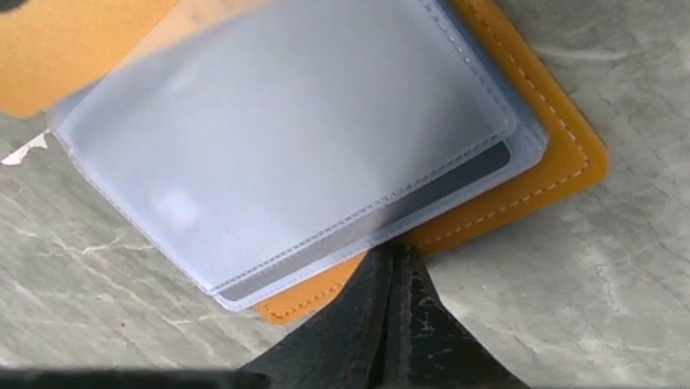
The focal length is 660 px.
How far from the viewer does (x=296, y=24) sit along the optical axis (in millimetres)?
114

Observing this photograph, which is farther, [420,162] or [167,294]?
[167,294]

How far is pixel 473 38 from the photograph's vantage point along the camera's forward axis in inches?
4.21

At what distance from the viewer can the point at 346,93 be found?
11.9 cm

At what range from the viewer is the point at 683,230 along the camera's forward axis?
0.119 m

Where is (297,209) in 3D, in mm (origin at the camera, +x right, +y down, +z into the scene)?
(-9, 3, 139)

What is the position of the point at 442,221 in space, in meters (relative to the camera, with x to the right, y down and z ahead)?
(0.020, 0.006, 0.134)

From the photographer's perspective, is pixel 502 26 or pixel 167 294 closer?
pixel 502 26

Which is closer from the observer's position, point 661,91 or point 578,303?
point 661,91

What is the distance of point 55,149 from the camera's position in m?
0.178

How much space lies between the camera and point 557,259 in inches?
5.34

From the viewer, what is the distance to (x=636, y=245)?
125mm

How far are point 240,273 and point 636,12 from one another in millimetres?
102

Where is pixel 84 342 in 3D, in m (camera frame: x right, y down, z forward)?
(-0.091, 0.052, 0.244)

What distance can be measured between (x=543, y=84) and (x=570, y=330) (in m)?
0.067

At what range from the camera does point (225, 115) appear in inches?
5.15

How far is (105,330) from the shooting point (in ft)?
0.763

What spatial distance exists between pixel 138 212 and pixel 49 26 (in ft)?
0.154

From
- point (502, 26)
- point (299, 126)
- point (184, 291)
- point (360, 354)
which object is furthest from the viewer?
point (184, 291)

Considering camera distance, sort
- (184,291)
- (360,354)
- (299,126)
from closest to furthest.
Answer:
1. (360,354)
2. (299,126)
3. (184,291)

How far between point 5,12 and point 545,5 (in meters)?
0.090

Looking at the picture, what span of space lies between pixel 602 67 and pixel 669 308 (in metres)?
0.059

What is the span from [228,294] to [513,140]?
0.082 m
